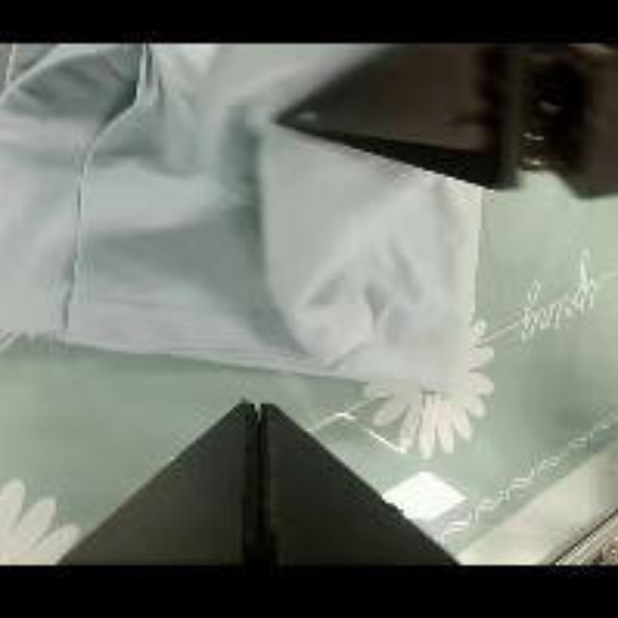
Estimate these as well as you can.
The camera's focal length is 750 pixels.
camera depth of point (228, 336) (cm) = 41.7
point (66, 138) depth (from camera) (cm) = 36.6
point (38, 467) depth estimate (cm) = 35.6
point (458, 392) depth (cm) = 52.0
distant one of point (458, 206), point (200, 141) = point (458, 206)
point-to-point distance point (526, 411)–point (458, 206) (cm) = 16.2
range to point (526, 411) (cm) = 55.9
